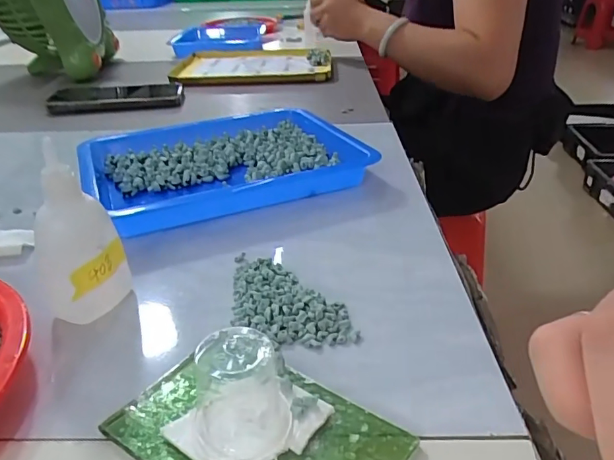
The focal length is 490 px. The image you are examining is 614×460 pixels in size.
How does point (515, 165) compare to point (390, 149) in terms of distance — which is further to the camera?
point (515, 165)

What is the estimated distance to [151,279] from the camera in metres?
0.288

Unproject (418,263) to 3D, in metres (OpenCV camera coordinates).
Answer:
(0.066, 0.020, 0.292)

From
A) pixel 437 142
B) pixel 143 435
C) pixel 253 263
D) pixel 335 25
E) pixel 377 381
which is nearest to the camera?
pixel 143 435

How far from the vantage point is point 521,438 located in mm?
187

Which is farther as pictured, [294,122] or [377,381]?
[294,122]

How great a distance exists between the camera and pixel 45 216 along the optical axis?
0.772 ft

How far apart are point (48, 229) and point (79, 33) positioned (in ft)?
1.978

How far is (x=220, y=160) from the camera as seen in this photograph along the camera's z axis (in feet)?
1.375

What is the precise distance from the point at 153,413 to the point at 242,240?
140 mm

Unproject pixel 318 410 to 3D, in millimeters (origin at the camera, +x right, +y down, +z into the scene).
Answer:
(5, 71, 193)

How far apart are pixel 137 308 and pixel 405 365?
0.144 m

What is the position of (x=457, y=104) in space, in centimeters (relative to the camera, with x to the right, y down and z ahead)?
(27.1, -22.7, 88.9)

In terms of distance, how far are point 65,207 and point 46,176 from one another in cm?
1.7

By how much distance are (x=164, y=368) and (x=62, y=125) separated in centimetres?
47.6

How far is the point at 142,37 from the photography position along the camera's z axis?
124.5 centimetres

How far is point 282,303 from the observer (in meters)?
0.251

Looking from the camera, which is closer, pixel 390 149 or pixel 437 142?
pixel 390 149

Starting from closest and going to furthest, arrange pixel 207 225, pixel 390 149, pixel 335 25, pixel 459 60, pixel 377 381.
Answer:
pixel 377 381, pixel 207 225, pixel 390 149, pixel 459 60, pixel 335 25

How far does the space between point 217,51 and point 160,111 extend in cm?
29.7

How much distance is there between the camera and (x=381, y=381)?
0.215m

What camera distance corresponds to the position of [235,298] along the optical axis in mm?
267

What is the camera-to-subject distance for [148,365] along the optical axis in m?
0.227
